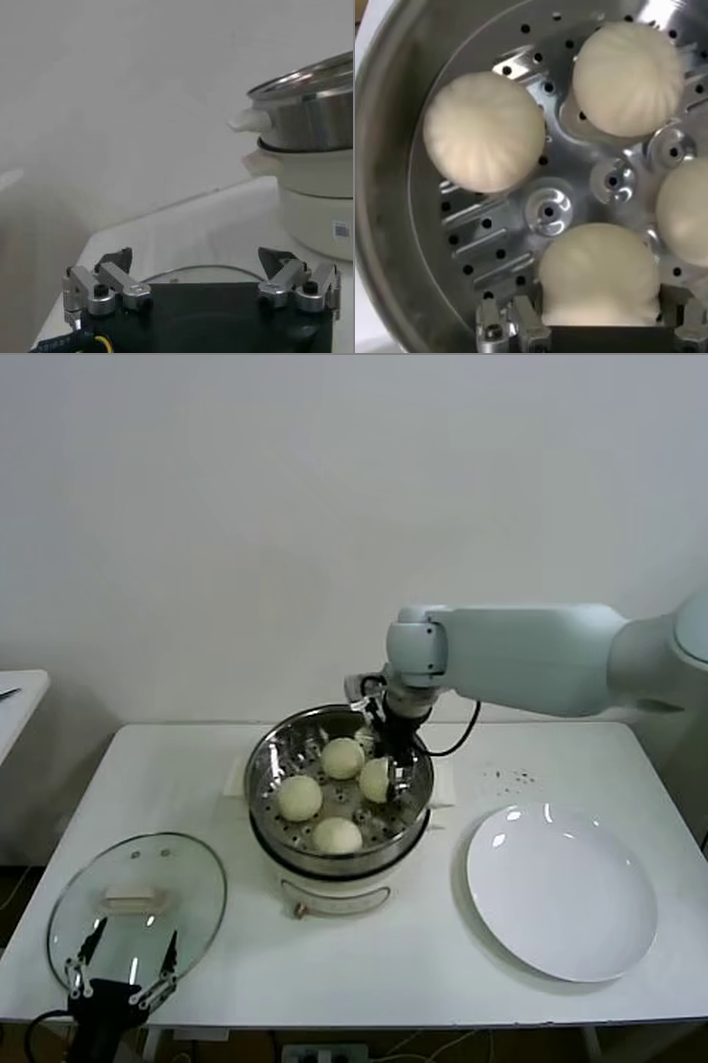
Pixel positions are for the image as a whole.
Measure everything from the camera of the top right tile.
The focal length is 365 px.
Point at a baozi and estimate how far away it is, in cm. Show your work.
Pixel: (597, 265)
Opposite edges: (538, 274), (658, 274)
Apparent size = 658 - 538 = 120 px
Real size ≈ 7.5 cm
Depth = focal length × real size / apparent size = 365 × 7.5 / 120 = 22.8 cm
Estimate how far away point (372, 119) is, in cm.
19.3
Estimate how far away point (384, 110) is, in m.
0.202
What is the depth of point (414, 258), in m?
0.233
